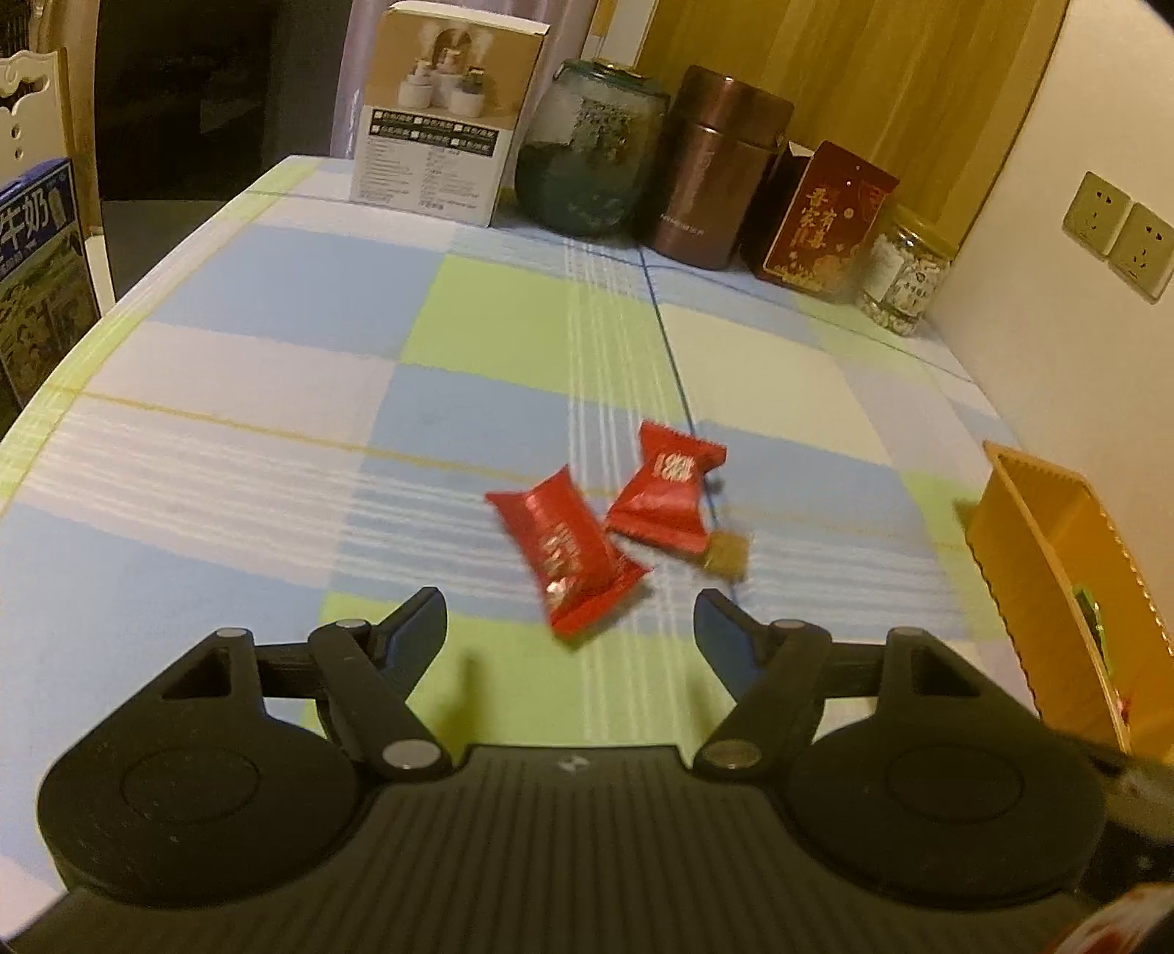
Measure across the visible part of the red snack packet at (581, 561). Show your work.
Real size ~ 5.6 cm
Edge pixels: (541, 483), (606, 611)
Size in pixels = sqrt((606 - 541)**2 + (611 - 483)**2) = 144 px
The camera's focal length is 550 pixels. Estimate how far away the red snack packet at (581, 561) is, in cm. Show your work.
Distance from the camera = focal length * real size / size in pixels = 550 * 5.6 / 144 = 21.4 cm
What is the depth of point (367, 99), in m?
0.350
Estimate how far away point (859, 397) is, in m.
0.416
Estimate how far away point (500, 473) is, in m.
0.255
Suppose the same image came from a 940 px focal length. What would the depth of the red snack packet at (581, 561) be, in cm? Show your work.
Distance from the camera = focal length * real size / size in pixels = 940 * 5.6 / 144 = 36.6 cm
